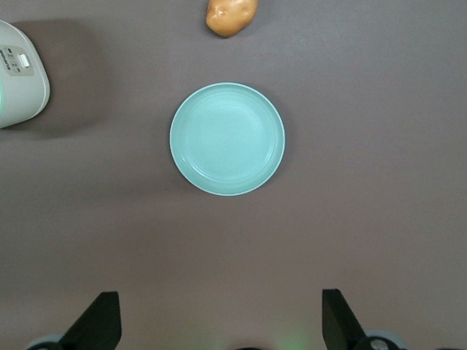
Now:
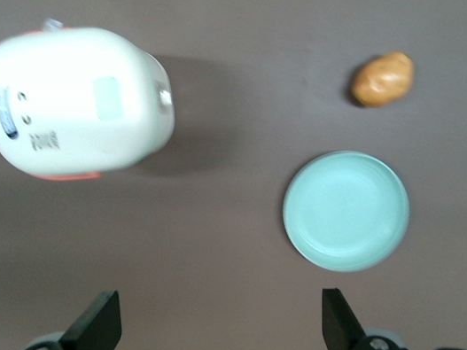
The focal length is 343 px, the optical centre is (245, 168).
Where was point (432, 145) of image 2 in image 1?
[300, 63]
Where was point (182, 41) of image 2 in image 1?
[39, 3]
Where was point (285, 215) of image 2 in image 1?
[175, 155]
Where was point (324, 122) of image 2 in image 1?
[192, 59]
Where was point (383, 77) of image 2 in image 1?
[226, 4]
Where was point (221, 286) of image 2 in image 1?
[137, 228]
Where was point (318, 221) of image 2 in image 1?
[207, 153]
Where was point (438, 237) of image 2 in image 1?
[323, 150]
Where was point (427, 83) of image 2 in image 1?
[281, 2]
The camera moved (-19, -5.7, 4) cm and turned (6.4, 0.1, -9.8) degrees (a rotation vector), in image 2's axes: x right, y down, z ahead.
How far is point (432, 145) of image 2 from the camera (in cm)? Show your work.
Same point in image 1: (300, 63)
Lens distortion: small
Corrected for the turn = (300, 63) rotated by (-6.4, -0.1, 9.8) degrees = (311, 114)
Disparity in x = 311 - 432 = -121 px
Pixels from centre = 311 - 245 = 66 px
Depth = (focal length × move right - pixels from centre × move ahead) / disparity = (343 × (-19) - 66 × 4) / (-121) = (-6517 - 264) / (-121) = -6781 / (-121) = 56.0 cm
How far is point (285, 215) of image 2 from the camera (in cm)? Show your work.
Same point in image 1: (175, 155)
Lens distortion: small
Corrected for the turn = (175, 155) rotated by (-6.4, -0.1, 9.8) degrees = (174, 181)
Disparity in x = 174 - 285 = -111 px
Pixels from centre = 174 - 245 = -71 px
Depth = (focal length × move right - pixels from centre × move ahead) / disparity = (343 × (-19) - (-71) × 4) / (-111) = (-6517 - (-284)) / (-111) = -6233 / (-111) = 56.2 cm
